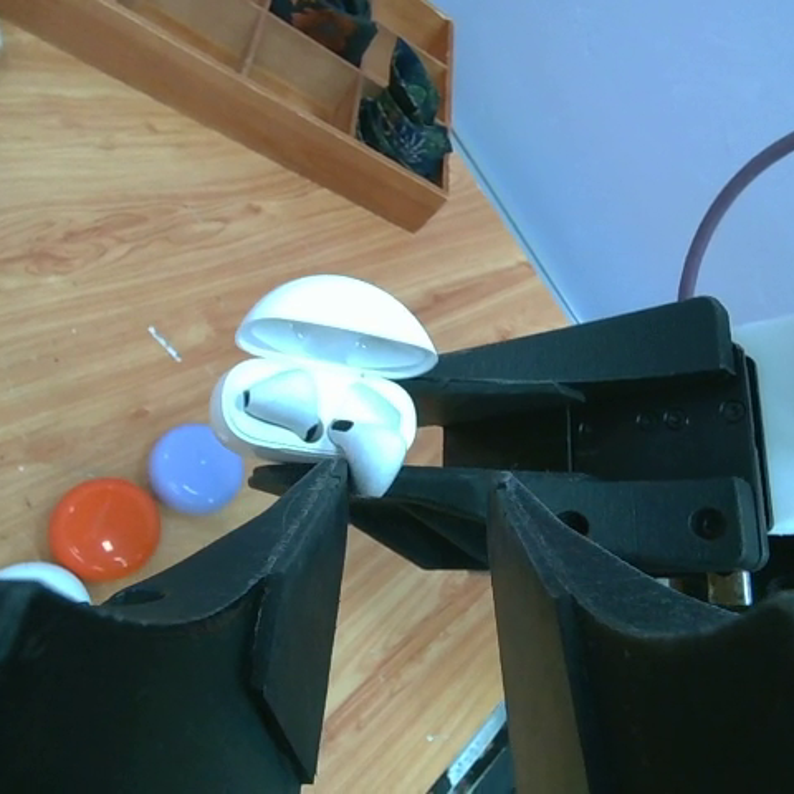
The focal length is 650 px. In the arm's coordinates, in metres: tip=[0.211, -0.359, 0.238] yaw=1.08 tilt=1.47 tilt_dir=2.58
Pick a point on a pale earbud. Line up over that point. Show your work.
Pale earbud: at (371, 447)
Spot straight below the gripper: (388, 499)
Gap right in the picture ≈ -0.011 m
Gap up in the picture ≈ 0.008 m
Picture right, in the arm's axes = (cos(yaw), sin(yaw)) = (cos(1.08), sin(1.08)) = (0.471, 0.882)
Picture up, in the arm's axes = (-sin(yaw), cos(yaw)) = (-0.882, 0.471)
Move = gap right * picture right + gap up * picture up = -0.011 * (0.471, 0.882) + 0.008 * (-0.882, 0.471) = (-0.012, -0.006) m
New position = tip + move = (0.211, -0.359) + (-0.012, -0.006) = (0.199, -0.365) m
Distance to move = sqrt((-0.012)^2 + (-0.006)^2) = 0.013 m
Already lined up (within 0.02 m)? 0.013 < 0.02, so yes
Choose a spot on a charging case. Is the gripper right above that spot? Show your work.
Charging case: at (331, 326)
Spot straight below the gripper: (388, 499)
Gap right in the picture ≈ -0.031 m
Gap up in the picture ≈ 0.023 m
Picture right, in the arm's axes = (cos(yaw), sin(yaw)) = (cos(1.08), sin(1.08)) = (0.471, 0.882)
Picture up, in the arm's axes = (-sin(yaw), cos(yaw)) = (-0.882, 0.471)
Move = gap right * picture right + gap up * picture up = -0.031 * (0.471, 0.882) + 0.023 * (-0.882, 0.471) = (-0.035, -0.017) m
New position = tip + move = (0.211, -0.359) + (-0.035, -0.017) = (0.176, -0.376) m
Distance to move = sqrt((-0.035)^2 + (-0.017)^2) = 0.039 m
Lined up (within 0.02 m)? 0.039 >= 0.02, so no
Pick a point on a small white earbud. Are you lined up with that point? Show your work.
Small white earbud: at (283, 401)
Spot straight below the gripper: (388, 499)
Gap right in the picture ≈ -0.035 m
Gap up in the picture ≈ 0.010 m
Picture right, in the arm's axes = (cos(yaw), sin(yaw)) = (cos(1.08), sin(1.08)) = (0.471, 0.882)
Picture up, in the arm's axes = (-sin(yaw), cos(yaw)) = (-0.882, 0.471)
Move = gap right * picture right + gap up * picture up = -0.035 * (0.471, 0.882) + 0.010 * (-0.882, 0.471) = (-0.025, -0.026) m
New position = tip + move = (0.211, -0.359) + (-0.025, -0.026) = (0.186, -0.385) m
Distance to move = sqrt((-0.025)^2 + (-0.026)^2) = 0.036 m
Lined up (within 0.02 m)? 0.036 >= 0.02, so no
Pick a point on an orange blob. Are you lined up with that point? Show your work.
Orange blob: at (103, 533)
Spot straight below the gripper: (388, 499)
Gap right in the picture ≈ -0.040 m
Gap up in the picture ≈ 0.042 m (measured parallel to the ground, though from here the point appears below the landing spot)
Picture right, in the arm's axes = (cos(yaw), sin(yaw)) = (cos(1.08), sin(1.08)) = (0.471, 0.882)
Picture up, in the arm's axes = (-sin(yaw), cos(yaw)) = (-0.882, 0.471)
Move = gap right * picture right + gap up * picture up = -0.040 * (0.471, 0.882) + 0.042 * (-0.882, 0.471) = (-0.056, -0.015) m
New position = tip + move = (0.211, -0.359) + (-0.056, -0.015) = (0.155, -0.374) m
Distance to move = sqrt((-0.056)^2 + (-0.015)^2) = 0.058 m
Lined up (within 0.02 m)? 0.058 >= 0.02, so no
